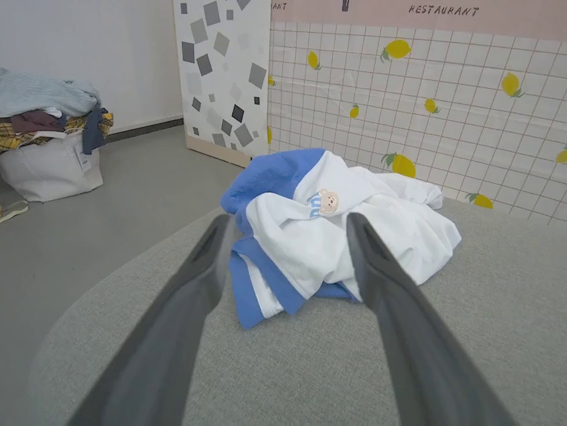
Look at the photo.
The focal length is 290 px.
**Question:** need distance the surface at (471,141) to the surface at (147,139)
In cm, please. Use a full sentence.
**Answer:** Measured in 3D, the distance from the surface at (471,141) to the surface at (147,139) is 173.3 cm.

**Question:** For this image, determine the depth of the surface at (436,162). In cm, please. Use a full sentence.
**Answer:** The camera is separated from the surface at (436,162) by 92.7 cm.

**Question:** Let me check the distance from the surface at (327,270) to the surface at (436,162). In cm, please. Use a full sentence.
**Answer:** The distance of the surface at (327,270) from the surface at (436,162) is about 83.5 cm.

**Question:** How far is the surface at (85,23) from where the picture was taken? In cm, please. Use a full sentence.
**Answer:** The surface at (85,23) appears at a camera distance of 134.5 cm.

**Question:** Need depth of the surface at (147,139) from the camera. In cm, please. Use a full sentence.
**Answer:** Looking through the camera, the surface at (147,139) is about 180.8 cm away.

